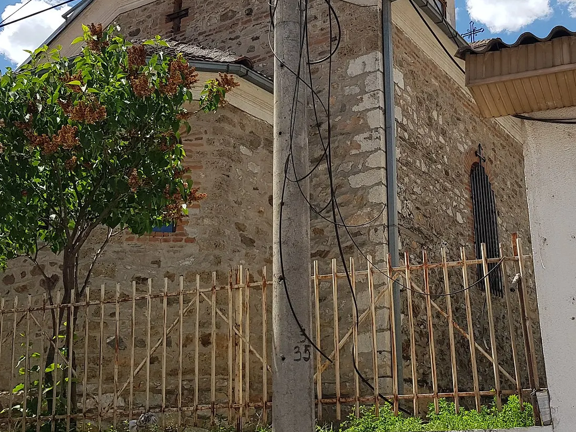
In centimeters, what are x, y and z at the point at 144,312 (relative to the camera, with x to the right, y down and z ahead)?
(-142, 97, 797)

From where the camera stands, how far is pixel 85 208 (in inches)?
282

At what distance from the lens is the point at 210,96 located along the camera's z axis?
7510 mm

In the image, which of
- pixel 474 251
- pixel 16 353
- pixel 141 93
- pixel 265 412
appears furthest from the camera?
pixel 474 251

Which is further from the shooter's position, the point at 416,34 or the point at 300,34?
the point at 416,34

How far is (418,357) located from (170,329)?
3148 mm

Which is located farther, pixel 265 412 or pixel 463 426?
pixel 265 412

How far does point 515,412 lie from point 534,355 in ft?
1.29

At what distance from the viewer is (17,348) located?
8.84 meters

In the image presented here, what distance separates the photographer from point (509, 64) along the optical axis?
462 cm

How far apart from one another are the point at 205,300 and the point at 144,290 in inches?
86.7

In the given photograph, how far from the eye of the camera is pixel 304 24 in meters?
4.73

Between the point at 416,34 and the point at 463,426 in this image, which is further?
the point at 416,34

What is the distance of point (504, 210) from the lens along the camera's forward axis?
11810 millimetres

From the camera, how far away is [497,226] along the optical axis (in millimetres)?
11333

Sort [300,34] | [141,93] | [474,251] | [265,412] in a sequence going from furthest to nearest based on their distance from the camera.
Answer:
[474,251] → [141,93] → [265,412] → [300,34]

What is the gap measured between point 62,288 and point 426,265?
4.44 meters

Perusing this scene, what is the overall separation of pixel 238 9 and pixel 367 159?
339 centimetres

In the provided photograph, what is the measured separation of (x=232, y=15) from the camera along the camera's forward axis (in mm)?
10846

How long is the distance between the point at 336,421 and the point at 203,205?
4.00 meters

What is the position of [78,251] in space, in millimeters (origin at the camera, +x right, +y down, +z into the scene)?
(-1979, 335, 7673)

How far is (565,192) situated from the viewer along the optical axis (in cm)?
486

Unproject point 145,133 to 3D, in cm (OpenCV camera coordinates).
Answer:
(-127, -75, 718)
